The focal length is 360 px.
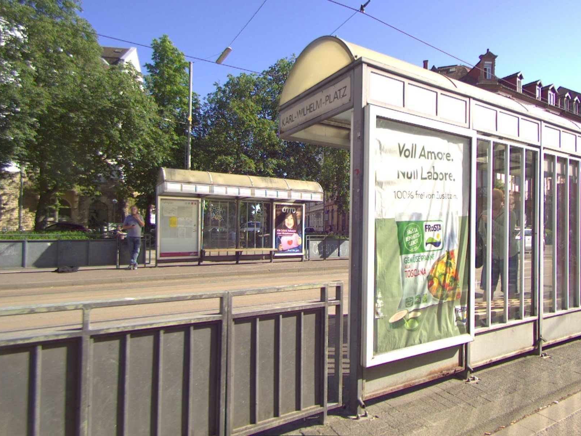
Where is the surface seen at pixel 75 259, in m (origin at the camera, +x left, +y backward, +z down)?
(5.93, -10.19, 1.10)

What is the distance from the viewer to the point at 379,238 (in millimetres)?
2694

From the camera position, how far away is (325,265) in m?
11.9

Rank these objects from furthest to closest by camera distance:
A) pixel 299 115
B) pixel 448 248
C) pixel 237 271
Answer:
pixel 237 271
pixel 299 115
pixel 448 248

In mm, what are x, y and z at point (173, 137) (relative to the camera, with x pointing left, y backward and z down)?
(7339, -22820, -4850)

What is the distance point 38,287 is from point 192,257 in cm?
438

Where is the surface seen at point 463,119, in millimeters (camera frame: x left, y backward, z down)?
(-1609, -3248, -875)

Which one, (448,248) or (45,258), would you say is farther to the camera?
(45,258)

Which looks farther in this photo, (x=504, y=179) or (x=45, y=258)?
(x=45, y=258)

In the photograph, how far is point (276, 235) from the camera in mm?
13043

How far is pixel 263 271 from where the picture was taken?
10725mm

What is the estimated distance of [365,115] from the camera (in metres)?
2.59

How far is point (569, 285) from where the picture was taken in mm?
4729

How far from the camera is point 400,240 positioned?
2.79 metres

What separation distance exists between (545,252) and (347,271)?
7.54 metres

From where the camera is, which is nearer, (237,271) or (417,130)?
(417,130)

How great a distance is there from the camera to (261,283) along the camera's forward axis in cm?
901

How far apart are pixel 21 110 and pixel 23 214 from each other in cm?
2052

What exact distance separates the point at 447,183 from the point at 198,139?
81.0 feet

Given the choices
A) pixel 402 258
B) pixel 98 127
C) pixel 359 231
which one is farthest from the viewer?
pixel 98 127

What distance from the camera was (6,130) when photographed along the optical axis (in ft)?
52.3

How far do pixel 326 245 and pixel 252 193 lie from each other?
4422 millimetres

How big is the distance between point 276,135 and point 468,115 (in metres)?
1.89
